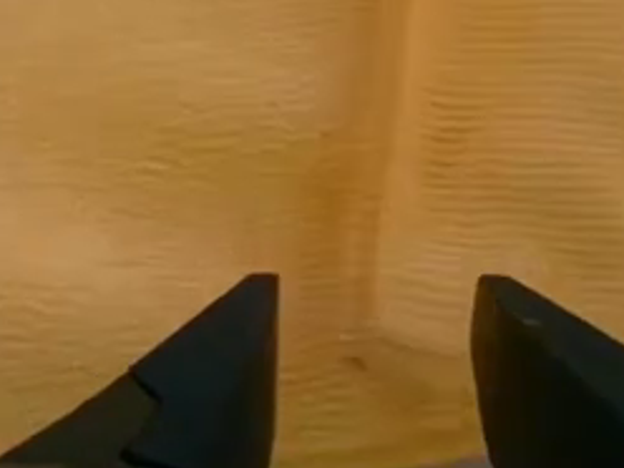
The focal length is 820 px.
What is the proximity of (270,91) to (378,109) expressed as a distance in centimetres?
1.9

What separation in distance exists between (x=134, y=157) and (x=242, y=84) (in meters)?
0.023

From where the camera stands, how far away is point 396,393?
138mm

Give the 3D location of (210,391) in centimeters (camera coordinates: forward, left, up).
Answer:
(7.2, 0.9, -1.4)

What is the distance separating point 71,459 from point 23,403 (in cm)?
8.2

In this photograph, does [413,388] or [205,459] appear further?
[413,388]

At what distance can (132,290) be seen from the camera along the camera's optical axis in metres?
0.138

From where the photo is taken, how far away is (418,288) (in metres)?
0.136

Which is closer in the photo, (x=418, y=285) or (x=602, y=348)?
(x=602, y=348)

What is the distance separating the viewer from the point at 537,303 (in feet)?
0.305

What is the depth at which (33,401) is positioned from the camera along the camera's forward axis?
0.447 feet

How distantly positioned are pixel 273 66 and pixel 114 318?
51 mm

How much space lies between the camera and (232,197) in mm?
140

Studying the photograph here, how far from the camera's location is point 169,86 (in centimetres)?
14.1

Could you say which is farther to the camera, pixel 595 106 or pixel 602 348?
pixel 595 106

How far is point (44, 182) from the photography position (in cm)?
13.8

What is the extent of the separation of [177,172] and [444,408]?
6.0 centimetres

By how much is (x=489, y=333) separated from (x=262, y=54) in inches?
2.64

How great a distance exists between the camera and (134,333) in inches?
5.40

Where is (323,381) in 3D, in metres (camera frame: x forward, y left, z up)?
(0.138, -0.002, -0.024)

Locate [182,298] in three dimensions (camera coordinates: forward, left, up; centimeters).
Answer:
(13.8, 2.2, -1.1)
